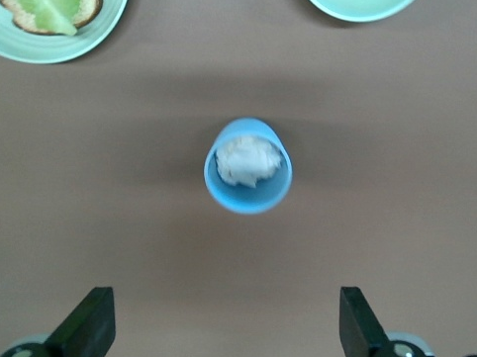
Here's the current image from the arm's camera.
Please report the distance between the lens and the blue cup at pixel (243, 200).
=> In this image, the depth of the blue cup at pixel (243, 200) is roughly 37.5 cm.
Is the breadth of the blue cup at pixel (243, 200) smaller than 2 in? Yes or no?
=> no
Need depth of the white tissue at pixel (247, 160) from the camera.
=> From the viewpoint of this photo, the white tissue at pixel (247, 160) is 38.4 cm away.
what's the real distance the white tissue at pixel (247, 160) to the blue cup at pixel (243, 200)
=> Measured in 3D, the distance from the white tissue at pixel (247, 160) to the blue cup at pixel (243, 200) is 4.0 cm.
